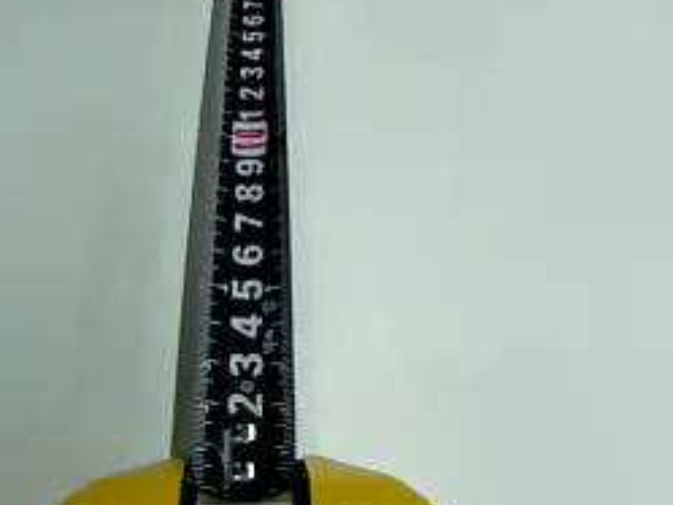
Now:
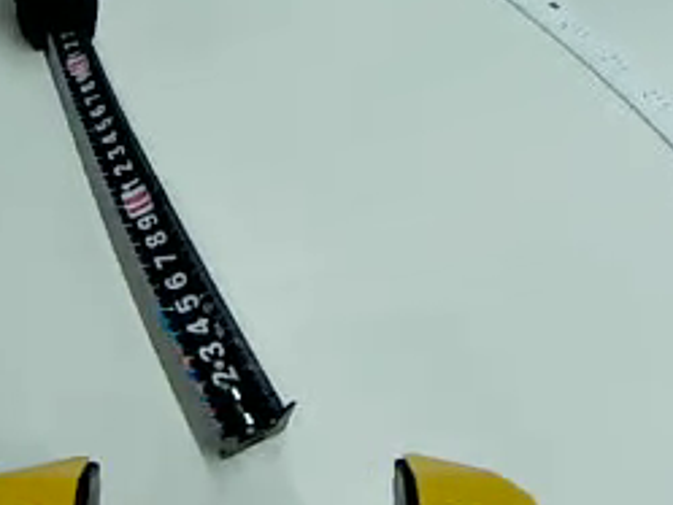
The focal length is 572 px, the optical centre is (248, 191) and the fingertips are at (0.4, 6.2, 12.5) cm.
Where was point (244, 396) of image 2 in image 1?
[258, 440]
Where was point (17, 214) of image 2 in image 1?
[107, 113]
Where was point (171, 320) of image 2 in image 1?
[218, 301]
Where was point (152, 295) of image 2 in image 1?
[211, 258]
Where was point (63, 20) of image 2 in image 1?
out of view
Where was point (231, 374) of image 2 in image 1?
[255, 404]
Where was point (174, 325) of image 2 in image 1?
[218, 310]
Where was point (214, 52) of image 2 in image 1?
[419, 30]
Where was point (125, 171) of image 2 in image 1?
[253, 98]
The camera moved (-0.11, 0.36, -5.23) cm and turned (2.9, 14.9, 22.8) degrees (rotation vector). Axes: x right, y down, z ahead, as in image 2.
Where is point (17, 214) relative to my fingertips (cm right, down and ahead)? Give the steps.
In image 1: (107, 113)
Lens distortion: too large to triangulate
Estimated depth ≈ 23.0 cm
Right of the camera ≈ -9.9 cm
Down from the camera ≈ 1.0 cm
Offset = (right, down, depth) - fingertips = (-9.9, 1.0, 23.0) - (0.4, 6.2, 12.5) = (-10.3, -5.2, 10.5) cm
Between the fingers? no
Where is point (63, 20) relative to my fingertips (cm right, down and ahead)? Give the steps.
In image 1: out of view, so can't triangulate
Estimated depth ≈ 29.3 cm
Right of the camera ≈ -10.2 cm
Down from the camera ≈ -9.5 cm
Offset = (right, down, depth) - fingertips = (-10.2, -9.5, 29.3) - (0.4, 6.2, 12.5) = (-10.6, -15.7, 16.8) cm
Between the fingers? no
